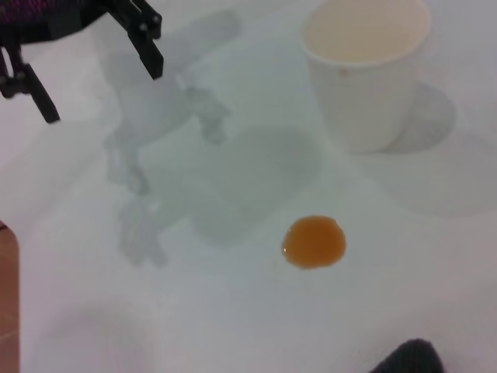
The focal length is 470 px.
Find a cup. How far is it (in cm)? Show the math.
Position in the image: (363, 44)
Edge pixels: (310, 76), (415, 76)
Apparent span = 415 − 310 = 105 px
True span ≈ 6.2 cm
Distance from the camera = focal length × true span / apparent span = 470 × 6.2 / 105 = 27.8 cm
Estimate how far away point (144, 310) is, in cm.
28.3
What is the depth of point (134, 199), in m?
0.339
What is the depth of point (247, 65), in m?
0.409
